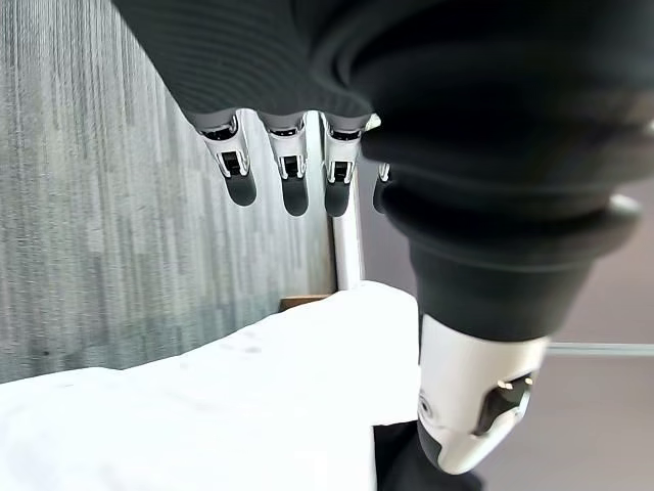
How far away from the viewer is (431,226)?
0.06 m

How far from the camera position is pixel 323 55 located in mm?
61

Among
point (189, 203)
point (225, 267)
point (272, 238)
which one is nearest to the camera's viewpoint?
point (189, 203)

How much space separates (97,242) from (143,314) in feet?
0.50

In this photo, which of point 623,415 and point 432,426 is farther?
point 623,415

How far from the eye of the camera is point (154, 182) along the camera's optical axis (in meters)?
0.64

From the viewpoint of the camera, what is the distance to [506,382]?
2.90 inches

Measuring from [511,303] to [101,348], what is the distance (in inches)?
25.79

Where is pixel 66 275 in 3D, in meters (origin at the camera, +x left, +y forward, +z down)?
(0.417, 0.501, 0.018)

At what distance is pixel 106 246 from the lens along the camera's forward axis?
21.83 inches

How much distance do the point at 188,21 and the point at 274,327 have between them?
426mm

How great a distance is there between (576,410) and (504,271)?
130.9cm

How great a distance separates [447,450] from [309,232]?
43.02 inches

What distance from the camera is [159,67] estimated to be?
7.6 centimetres

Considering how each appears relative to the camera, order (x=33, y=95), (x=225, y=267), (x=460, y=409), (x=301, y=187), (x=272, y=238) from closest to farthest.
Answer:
(x=460, y=409)
(x=301, y=187)
(x=33, y=95)
(x=225, y=267)
(x=272, y=238)

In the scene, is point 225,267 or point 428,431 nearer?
point 428,431

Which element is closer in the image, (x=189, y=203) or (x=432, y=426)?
(x=432, y=426)

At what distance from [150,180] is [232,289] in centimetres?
31.1

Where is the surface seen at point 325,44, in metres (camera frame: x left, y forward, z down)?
(0.002, 0.059, -0.040)

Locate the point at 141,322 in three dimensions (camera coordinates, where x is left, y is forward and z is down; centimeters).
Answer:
(36.2, 60.4, 11.1)

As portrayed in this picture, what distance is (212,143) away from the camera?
0.447 ft

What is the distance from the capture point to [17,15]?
45.5 cm

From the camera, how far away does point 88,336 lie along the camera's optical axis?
1.716ft
